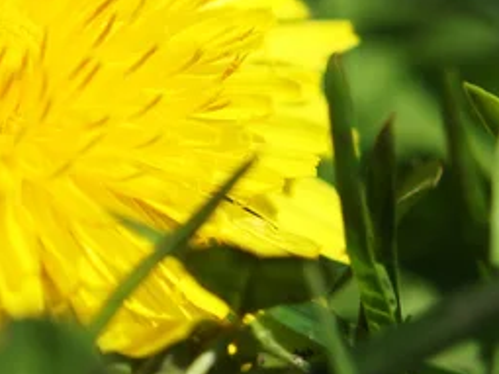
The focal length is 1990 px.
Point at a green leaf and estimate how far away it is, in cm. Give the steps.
Position in the image: (357, 206)
Edges: (329, 61), (380, 329)
Span in the image = √((380 - 329)² + (329 - 61)²) = 273 px
Actual span ≈ 1.3 cm
Distance = focal length · actual span / span in the image = 1990 · 1.3 / 273 = 9.5 cm
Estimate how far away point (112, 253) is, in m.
0.092
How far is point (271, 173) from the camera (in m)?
0.097
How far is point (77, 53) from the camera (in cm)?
9.9
